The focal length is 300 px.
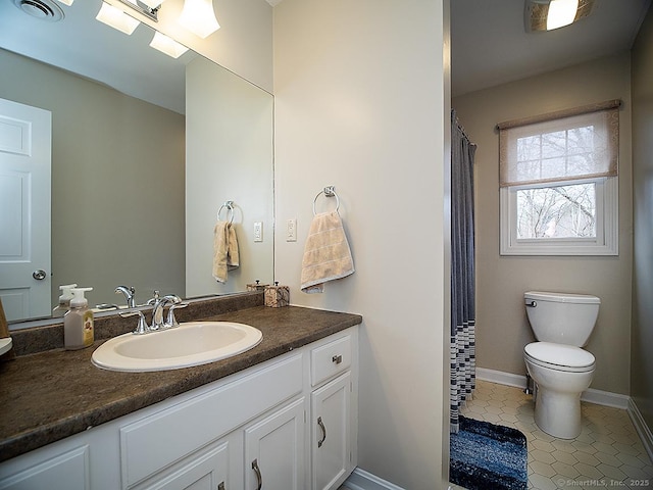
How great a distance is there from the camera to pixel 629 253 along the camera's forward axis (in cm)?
206

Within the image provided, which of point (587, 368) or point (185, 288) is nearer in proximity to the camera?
point (185, 288)

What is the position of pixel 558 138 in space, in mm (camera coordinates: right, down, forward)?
(1783, -819, 2287)

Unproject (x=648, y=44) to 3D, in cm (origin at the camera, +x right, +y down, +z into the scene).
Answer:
(188, -117, 174)

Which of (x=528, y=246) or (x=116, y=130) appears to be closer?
(x=116, y=130)

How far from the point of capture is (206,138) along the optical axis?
1508 millimetres

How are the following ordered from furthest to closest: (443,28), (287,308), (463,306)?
(463,306) → (287,308) → (443,28)

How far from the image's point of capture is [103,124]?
44.1 inches

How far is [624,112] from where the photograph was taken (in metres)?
2.09

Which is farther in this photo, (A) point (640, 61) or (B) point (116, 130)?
(A) point (640, 61)

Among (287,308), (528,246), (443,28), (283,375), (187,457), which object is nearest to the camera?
(187,457)

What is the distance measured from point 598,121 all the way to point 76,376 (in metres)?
3.19

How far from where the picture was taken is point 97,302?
1.08 m

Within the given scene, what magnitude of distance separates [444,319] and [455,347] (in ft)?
2.30

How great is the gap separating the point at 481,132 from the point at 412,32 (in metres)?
1.62

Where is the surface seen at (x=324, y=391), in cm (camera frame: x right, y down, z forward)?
(-1, 60, 121)

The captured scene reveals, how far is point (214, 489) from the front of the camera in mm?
798

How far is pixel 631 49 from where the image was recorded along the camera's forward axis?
2.07 meters

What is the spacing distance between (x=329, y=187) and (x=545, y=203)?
192 centimetres

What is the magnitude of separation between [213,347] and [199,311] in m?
0.23

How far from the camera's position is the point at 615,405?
2107mm

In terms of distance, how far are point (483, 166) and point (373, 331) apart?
197 cm

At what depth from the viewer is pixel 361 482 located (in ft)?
4.56
